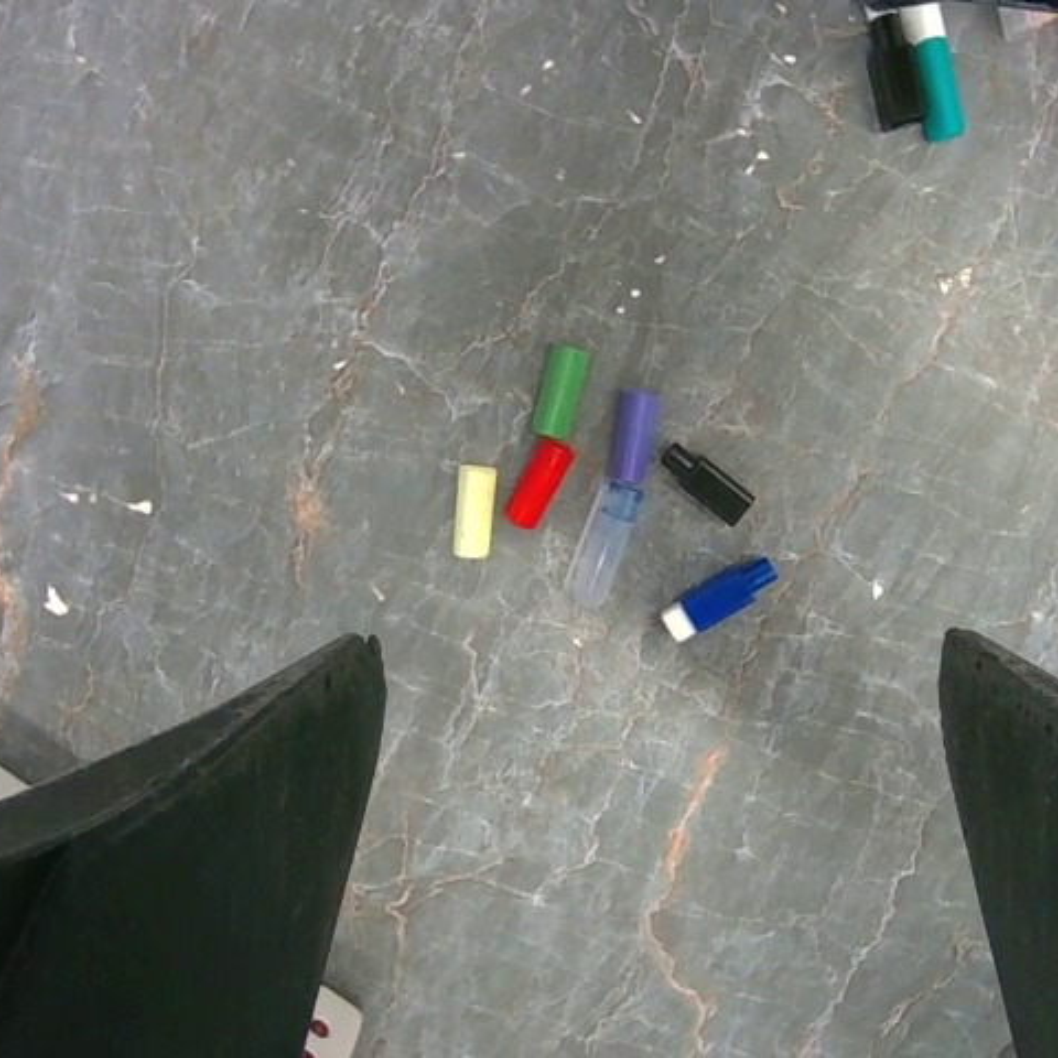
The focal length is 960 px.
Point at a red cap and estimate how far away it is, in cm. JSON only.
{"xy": [554, 457], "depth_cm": 31.7}
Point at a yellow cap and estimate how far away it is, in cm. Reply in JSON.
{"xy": [477, 494], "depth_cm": 32.1}
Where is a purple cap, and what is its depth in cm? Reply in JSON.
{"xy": [638, 402], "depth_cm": 31.4}
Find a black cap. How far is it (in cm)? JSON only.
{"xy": [697, 472], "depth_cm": 31.8}
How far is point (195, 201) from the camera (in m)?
0.311
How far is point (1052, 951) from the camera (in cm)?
10.4
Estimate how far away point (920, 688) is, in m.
0.342
